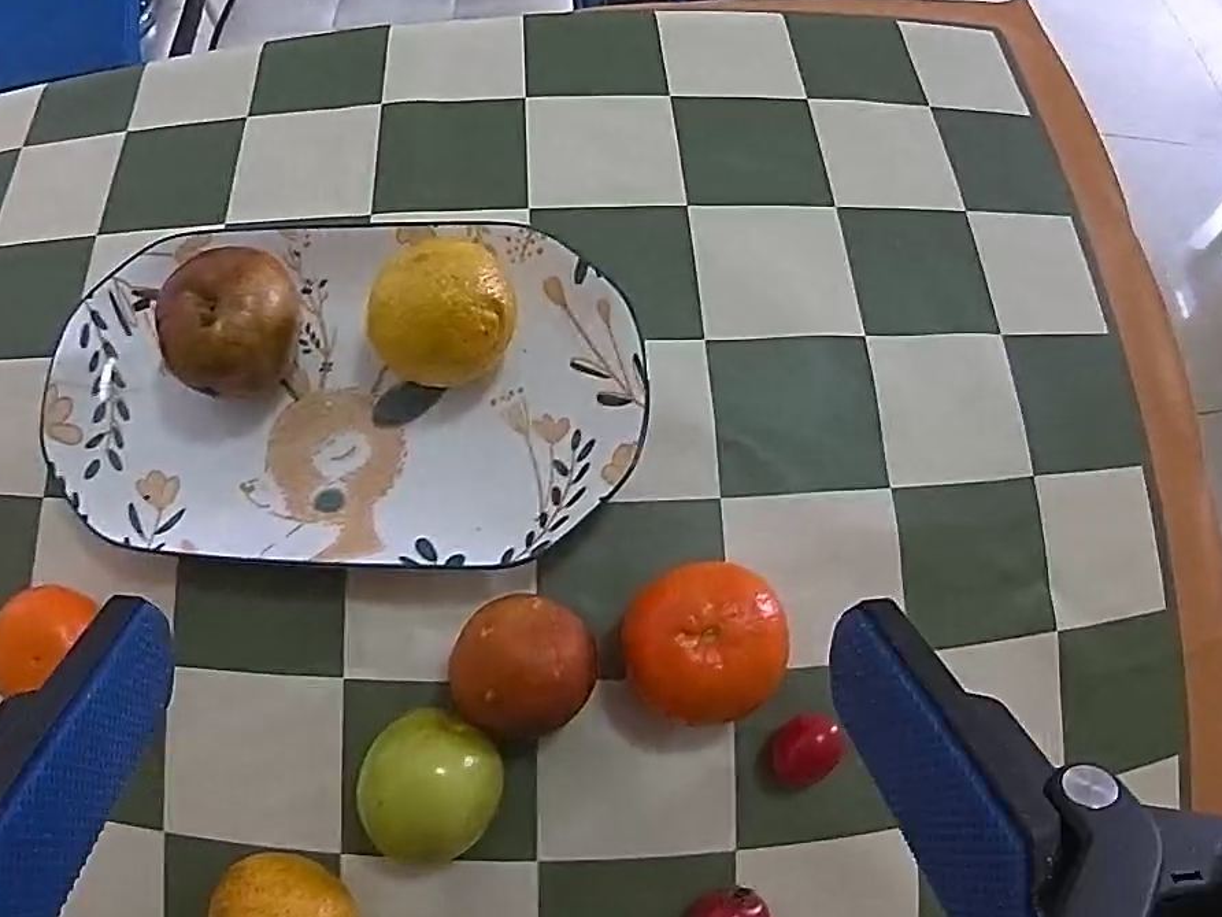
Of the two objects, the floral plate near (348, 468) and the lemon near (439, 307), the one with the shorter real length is the lemon.
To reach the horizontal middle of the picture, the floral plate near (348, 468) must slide right.
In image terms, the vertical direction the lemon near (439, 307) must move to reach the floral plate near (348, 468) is down.
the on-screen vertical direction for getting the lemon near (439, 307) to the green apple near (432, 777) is down
